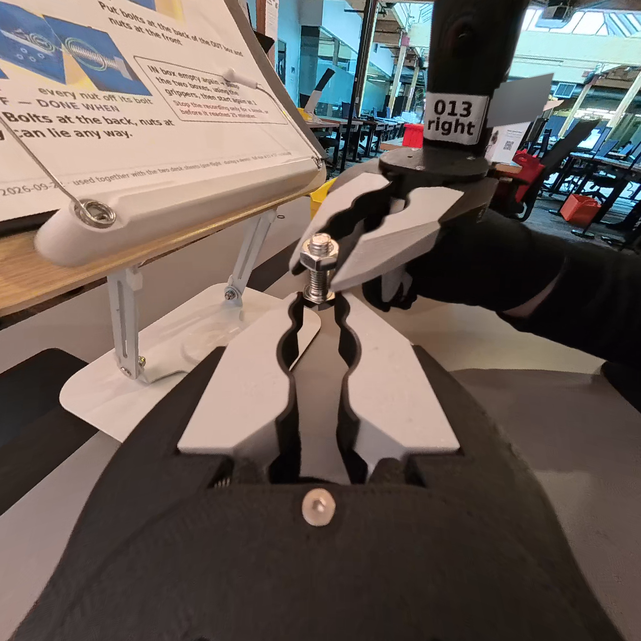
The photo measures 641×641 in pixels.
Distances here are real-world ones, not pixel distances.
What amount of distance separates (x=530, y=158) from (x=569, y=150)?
0.322 m

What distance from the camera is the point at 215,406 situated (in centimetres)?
7.3

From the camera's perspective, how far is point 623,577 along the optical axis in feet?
0.581

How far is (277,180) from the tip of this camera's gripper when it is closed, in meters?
0.094

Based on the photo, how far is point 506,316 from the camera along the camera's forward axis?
0.269 metres

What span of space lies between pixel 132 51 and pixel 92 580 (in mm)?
236

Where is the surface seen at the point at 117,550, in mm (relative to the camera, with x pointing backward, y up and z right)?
(-47, -40, -36)

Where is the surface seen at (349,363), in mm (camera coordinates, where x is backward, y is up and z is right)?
(-105, -17, 11)

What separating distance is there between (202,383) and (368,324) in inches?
2.43

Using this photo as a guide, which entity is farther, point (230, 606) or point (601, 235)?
point (601, 235)

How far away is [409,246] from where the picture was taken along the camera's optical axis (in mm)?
128

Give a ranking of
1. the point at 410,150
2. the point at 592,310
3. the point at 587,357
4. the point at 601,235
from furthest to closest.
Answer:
1. the point at 601,235
2. the point at 587,357
3. the point at 592,310
4. the point at 410,150

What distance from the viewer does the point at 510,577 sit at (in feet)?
0.135

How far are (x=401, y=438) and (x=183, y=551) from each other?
4.8 cm

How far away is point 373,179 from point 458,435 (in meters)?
0.162

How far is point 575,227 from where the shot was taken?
363.0cm

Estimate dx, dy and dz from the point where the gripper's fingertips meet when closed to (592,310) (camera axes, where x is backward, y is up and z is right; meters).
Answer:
(-0.084, -0.006, 0.238)

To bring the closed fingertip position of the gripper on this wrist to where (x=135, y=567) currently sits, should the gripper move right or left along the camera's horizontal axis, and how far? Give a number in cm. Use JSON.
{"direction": "left", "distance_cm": 2.9}

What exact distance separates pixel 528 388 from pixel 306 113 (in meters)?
3.791

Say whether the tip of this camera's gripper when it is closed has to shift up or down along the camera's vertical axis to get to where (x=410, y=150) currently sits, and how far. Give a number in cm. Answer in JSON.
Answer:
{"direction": "up", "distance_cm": 11.3}

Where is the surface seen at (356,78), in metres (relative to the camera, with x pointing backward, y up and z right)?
(-2.984, 2.684, 0.398)

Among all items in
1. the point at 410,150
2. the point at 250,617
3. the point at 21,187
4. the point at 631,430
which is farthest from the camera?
the point at 631,430

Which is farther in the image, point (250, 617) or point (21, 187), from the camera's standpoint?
point (21, 187)

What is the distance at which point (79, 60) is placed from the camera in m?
0.130

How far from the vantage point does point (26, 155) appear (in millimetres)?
102

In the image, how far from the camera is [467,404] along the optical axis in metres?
0.073

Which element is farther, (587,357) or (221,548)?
(587,357)
